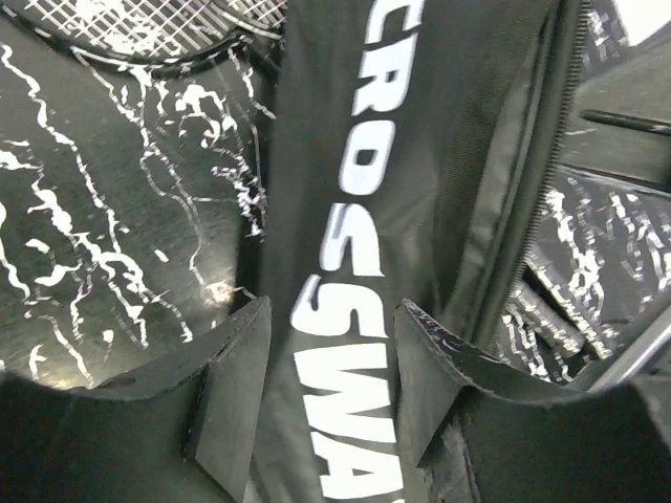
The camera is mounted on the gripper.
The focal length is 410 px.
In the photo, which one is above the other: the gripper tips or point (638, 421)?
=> the gripper tips
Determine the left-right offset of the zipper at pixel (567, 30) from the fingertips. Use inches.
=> 3.5 in to the right
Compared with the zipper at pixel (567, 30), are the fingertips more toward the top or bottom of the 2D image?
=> bottom
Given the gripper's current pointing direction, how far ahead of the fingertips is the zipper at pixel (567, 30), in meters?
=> 0.081 m
